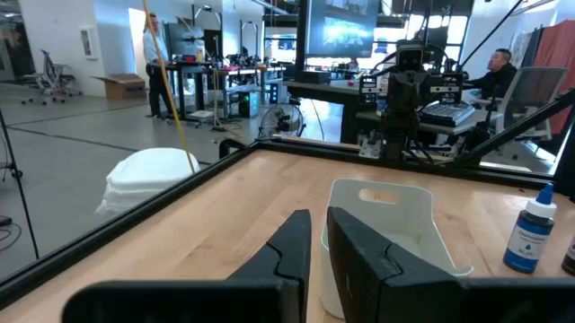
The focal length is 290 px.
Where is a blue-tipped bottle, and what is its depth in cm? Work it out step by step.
Pixel: (534, 225)
Endpoints: (515, 269), (551, 184)
Size in the image = sqrt((551 - 515)**2 + (269 - 184)**2) = 92 px
Physical size ~ 11.7 cm
Depth = focal length * physical size / size in the image = 290 * 11.7 / 92 = 36.9 cm
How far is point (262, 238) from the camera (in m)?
0.43
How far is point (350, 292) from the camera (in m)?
0.08
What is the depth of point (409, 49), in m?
0.55
